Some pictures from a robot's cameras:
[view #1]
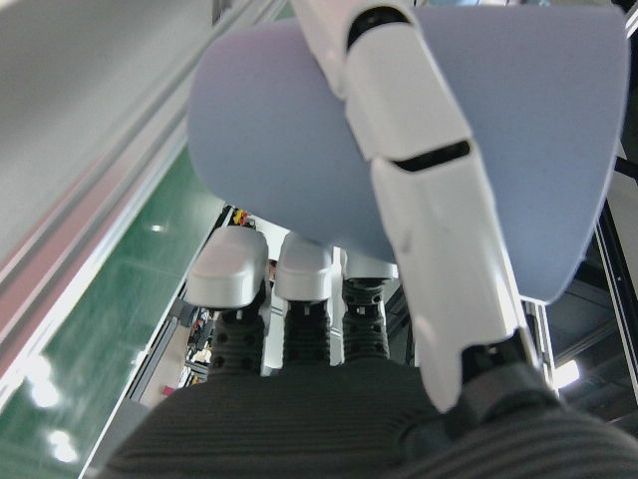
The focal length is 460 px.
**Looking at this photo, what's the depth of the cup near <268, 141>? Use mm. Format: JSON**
{"estimate_mm": 117}

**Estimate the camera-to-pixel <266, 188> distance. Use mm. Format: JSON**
{"estimate_mm": 125}

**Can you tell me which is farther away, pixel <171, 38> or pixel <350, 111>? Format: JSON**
{"estimate": "pixel <171, 38>"}

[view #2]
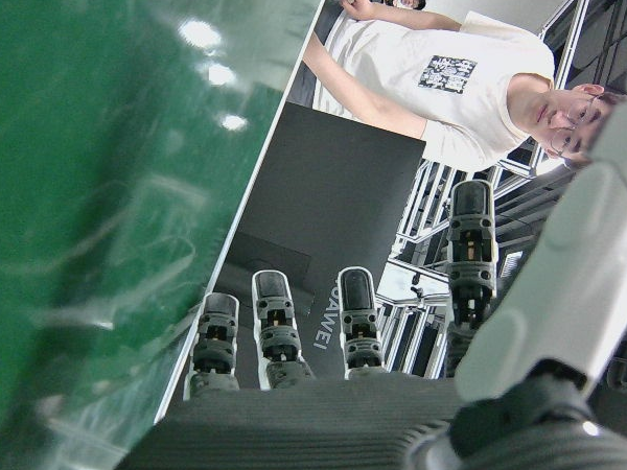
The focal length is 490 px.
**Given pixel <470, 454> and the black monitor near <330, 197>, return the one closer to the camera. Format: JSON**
{"estimate": "pixel <470, 454>"}

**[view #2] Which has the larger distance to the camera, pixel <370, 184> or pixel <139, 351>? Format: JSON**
{"estimate": "pixel <370, 184>"}

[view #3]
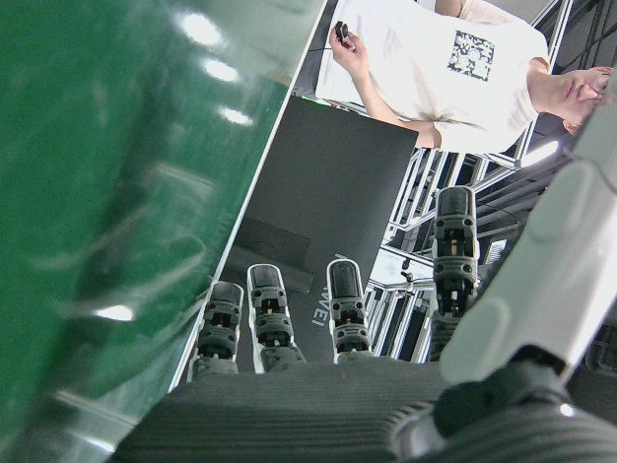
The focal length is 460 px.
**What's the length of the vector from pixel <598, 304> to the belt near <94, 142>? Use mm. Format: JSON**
{"estimate_mm": 78}

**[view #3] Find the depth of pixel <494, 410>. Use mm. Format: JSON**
{"estimate_mm": 64}

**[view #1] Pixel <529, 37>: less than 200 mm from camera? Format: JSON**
{"estimate": true}

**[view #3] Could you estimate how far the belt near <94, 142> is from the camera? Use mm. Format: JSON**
{"estimate_mm": 68}

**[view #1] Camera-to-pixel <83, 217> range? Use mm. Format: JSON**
{"estimate_mm": 257}

